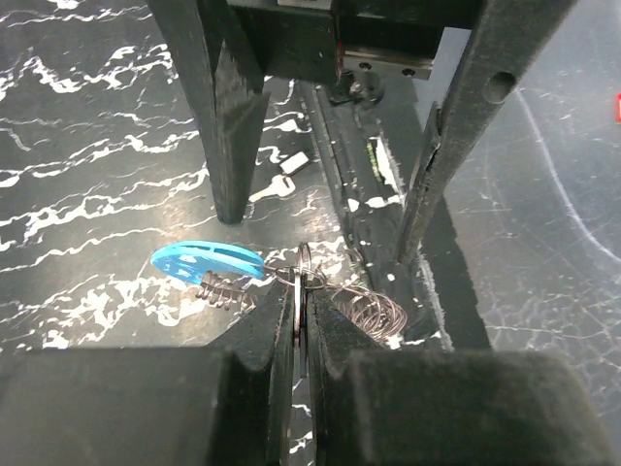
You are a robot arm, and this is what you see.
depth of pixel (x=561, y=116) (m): 0.510
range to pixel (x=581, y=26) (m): 0.542
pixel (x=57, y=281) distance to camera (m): 0.389
